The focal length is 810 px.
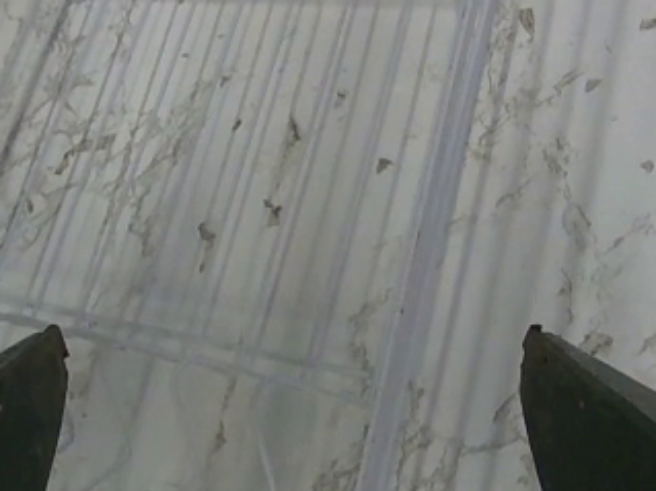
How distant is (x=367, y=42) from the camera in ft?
1.364

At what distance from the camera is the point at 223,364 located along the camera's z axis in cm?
37.6

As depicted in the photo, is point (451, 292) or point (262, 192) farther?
point (262, 192)

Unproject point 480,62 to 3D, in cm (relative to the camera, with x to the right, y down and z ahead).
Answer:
(7.3, -8.8, 38.9)

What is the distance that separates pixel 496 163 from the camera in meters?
0.374

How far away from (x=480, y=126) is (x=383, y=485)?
171 millimetres

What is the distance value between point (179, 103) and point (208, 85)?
0.062ft

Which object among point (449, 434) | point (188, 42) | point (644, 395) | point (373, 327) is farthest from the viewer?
point (188, 42)

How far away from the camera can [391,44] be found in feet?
1.349

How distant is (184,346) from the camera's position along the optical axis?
0.388 metres

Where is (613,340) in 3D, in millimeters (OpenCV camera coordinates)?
(118, 39, 334)

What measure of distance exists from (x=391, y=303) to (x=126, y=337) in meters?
0.135

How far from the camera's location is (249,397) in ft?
1.214

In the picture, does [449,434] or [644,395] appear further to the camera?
[449,434]

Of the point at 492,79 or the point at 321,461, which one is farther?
the point at 492,79

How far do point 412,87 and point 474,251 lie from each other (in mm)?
92

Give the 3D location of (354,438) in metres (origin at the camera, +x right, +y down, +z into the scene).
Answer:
(0.011, 0.084, 0.350)

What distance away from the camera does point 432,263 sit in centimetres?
36.5

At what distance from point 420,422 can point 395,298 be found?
0.056 m

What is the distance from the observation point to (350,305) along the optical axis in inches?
14.60

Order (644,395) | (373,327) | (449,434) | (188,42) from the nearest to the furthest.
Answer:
(644,395)
(449,434)
(373,327)
(188,42)

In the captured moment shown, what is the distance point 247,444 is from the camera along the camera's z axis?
363 mm

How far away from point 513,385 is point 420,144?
12.2 cm
